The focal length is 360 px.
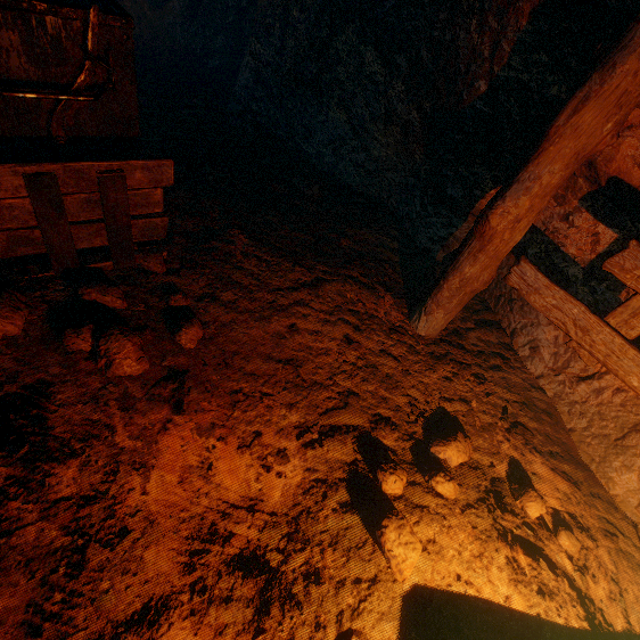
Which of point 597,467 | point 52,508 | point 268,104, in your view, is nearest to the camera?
point 52,508

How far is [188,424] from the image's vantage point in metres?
2.37

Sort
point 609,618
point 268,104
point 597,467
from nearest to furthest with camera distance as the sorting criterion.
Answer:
point 609,618
point 597,467
point 268,104

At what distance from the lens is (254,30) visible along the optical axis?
183 inches

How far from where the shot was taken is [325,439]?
8.42 ft

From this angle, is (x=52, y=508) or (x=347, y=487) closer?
(x=52, y=508)

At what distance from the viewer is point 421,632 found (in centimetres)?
183

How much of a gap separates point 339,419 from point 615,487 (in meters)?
2.33

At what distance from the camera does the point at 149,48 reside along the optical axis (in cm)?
505

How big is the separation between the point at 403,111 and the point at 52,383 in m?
4.16

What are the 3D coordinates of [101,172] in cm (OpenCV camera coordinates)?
(-134, -91, 232)

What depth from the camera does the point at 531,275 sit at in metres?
2.86

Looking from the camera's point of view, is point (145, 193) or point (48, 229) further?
point (145, 193)

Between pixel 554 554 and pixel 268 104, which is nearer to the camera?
pixel 554 554

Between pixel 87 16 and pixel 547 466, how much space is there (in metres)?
4.31

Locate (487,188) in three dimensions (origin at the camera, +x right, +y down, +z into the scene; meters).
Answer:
(1.65, -1.28, 3.55)

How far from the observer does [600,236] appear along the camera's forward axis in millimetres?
3038

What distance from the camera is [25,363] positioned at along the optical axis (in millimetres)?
2207

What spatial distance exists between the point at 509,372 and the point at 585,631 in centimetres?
203

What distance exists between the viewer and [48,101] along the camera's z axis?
223 cm

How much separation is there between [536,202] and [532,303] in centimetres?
84

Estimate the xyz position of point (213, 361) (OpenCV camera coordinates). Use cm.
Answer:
(-77, 31, 267)

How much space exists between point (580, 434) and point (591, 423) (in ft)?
0.47
